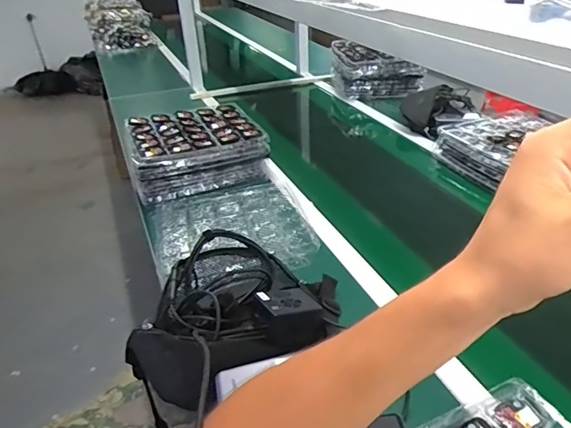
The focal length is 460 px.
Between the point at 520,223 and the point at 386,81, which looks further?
the point at 386,81

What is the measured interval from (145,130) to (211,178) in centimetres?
19.1

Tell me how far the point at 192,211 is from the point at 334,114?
0.933m

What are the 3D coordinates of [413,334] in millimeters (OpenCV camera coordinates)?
(75, 71, 264)

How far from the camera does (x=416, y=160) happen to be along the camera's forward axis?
1.424m

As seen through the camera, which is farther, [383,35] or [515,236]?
[383,35]

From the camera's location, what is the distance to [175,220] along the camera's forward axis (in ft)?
3.056

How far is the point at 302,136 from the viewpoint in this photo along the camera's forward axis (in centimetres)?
201.2

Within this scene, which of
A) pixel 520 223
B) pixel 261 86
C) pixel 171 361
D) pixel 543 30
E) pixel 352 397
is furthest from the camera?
pixel 261 86

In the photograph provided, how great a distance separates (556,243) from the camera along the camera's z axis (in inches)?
8.54

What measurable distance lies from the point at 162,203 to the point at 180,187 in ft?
0.161

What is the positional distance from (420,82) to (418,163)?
1.101ft

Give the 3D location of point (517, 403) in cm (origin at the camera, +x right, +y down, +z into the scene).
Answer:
(24.4, 20.0, 46.5)

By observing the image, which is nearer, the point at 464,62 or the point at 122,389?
the point at 464,62

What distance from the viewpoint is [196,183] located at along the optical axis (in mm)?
1018

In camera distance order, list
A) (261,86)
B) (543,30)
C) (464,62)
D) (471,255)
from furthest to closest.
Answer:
(261,86) > (464,62) > (543,30) > (471,255)

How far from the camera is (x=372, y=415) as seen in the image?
0.306 metres

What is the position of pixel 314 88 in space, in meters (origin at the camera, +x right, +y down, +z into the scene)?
(0.116, -0.496, 1.802)

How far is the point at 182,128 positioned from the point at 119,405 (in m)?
0.879

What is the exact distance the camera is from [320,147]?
209.1 cm

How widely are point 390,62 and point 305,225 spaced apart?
2.868 ft

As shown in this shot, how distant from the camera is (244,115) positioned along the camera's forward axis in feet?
3.713

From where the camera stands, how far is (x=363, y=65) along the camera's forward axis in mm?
1524
